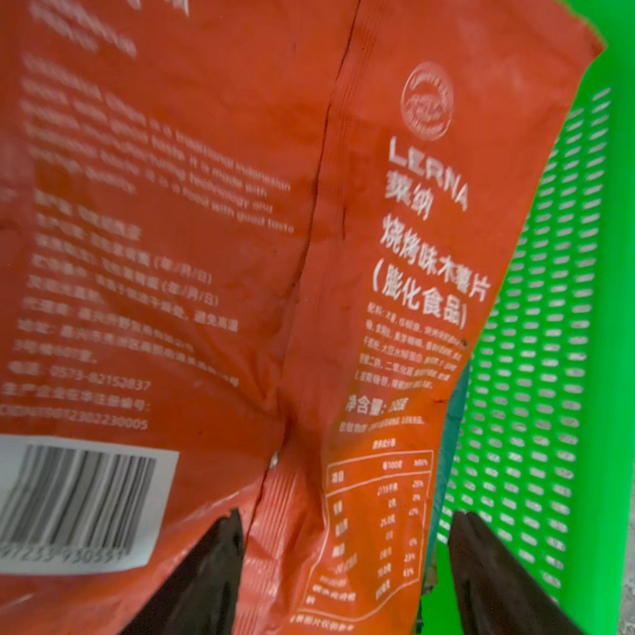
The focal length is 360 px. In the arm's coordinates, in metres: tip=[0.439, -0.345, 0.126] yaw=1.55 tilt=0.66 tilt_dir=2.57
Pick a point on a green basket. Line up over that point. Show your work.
Green basket: pixel (544, 457)
Where the gripper would land: (322, 494)
Error right in the image ~ 0.108 m
Error up in the image ~ -0.002 m
Image right, in the arm's axes = (cos(yaw), sin(yaw)) = (cos(1.55), sin(1.55)) = (0.021, 1.000)
Image up, in the arm's axes = (-sin(yaw), cos(yaw)) = (-1.000, 0.021)
Move = error right * image right + error up * image up = 0.108 * (0.021, 1.000) + (-0.002) * (-1.000, 0.021) = (0.004, 0.108) m
Goal = tip + move = (0.439, -0.345) + (0.004, 0.108) = (0.443, -0.237) m
Length of the move = sqrt(0.004**2 + 0.108**2) = 0.108 m
Lined up before the move (within 0.02 m)? 0.108 >= 0.02, so no
